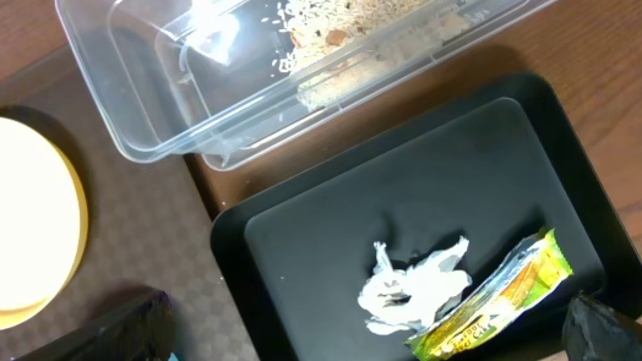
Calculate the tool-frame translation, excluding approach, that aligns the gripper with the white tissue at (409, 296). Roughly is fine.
Aligning the claw with the white tissue at (409, 296) in the end effector's frame takes 3 centimeters to the right and 13 centimeters down.
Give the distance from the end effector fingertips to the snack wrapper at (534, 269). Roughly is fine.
Looks like 23 centimeters.
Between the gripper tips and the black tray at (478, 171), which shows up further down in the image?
In the image, the gripper tips appear further down.
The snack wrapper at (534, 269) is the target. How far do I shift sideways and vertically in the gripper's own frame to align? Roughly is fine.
Shift 12 centimeters to the right and 11 centimeters down.
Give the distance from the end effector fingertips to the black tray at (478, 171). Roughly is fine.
Looks like 24 centimeters.
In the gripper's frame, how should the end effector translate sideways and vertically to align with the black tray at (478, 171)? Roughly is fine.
The alignment correction needed for the black tray at (478, 171) in the gripper's own frame is 9 centimeters to the right and 5 centimeters down.
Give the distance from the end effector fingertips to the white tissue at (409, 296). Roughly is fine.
Looks like 22 centimeters.
